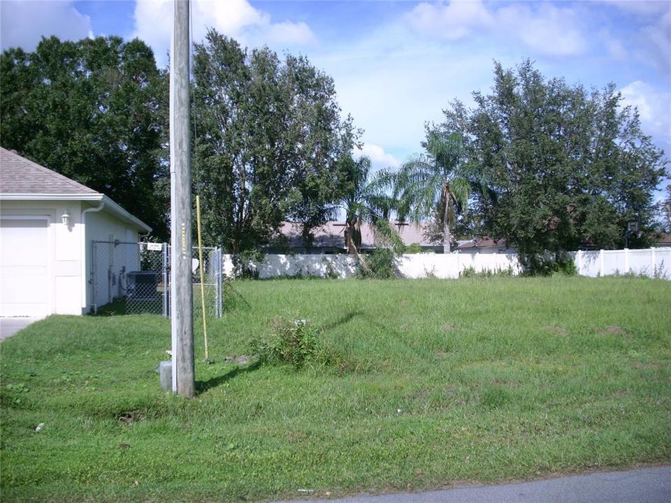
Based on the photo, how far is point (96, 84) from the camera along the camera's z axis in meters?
30.7

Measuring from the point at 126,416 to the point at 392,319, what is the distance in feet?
22.0

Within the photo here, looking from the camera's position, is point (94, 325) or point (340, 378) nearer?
point (340, 378)

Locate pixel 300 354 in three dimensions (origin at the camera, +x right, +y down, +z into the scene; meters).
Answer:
(-0.53, 1.54, 8.72)

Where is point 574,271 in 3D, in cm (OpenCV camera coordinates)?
(1323, 110, 3234)

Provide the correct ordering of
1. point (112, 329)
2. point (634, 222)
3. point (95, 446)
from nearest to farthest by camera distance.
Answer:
point (95, 446)
point (112, 329)
point (634, 222)

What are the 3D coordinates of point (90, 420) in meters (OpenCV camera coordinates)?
(-2.67, 1.84, 6.37)

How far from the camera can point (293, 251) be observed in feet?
116

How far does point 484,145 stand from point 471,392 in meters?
28.7

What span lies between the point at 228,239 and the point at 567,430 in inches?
1047

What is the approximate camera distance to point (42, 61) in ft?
107

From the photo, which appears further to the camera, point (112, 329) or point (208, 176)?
point (208, 176)

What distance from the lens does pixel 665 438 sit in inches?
231

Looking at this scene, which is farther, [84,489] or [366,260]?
[366,260]

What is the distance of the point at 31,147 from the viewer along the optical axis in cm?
2928

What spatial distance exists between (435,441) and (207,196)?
25.1 m

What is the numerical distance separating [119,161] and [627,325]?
89.5 feet

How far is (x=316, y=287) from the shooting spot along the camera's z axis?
1945 centimetres

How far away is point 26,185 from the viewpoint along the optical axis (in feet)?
42.0

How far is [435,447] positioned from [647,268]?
26610 mm

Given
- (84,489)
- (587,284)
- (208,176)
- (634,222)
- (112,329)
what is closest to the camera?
(84,489)

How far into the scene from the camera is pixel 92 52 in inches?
1288

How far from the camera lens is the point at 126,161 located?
31734mm
